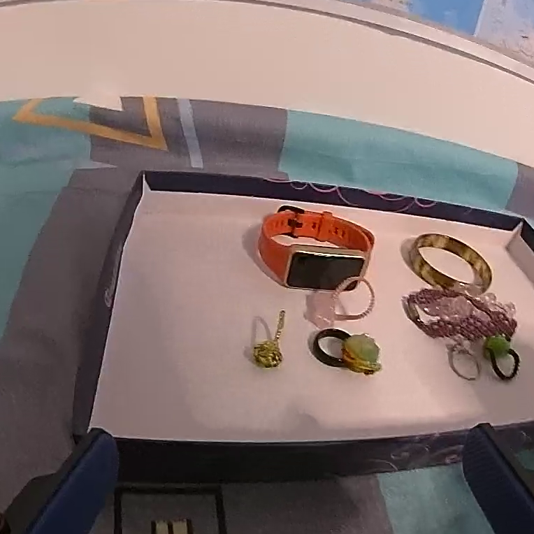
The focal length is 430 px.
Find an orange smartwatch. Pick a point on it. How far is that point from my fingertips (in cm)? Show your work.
Where the fingertips would meet: at (288, 421), depth ≈ 13.1 cm
Orange smartwatch: at (314, 250), depth ≈ 22.4 cm
Forward = object depth - fingertip depth = 22.4 - 13.1 = 9.3 cm
Right of the fingertips ≈ 1.3 cm
Down from the fingertips ≈ -6.5 cm
Distance = √(forward² + right² + down²) = √(9.3² + 1.3² + (-6.5)²) = 11.4 cm
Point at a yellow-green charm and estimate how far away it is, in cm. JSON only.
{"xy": [268, 348], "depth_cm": 19.4}
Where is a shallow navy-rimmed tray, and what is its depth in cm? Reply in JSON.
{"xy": [118, 250], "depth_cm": 19.8}
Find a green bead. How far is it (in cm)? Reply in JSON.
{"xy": [500, 348], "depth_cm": 21.7}
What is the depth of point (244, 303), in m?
0.220
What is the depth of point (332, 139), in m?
0.357
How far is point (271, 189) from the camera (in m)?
0.271
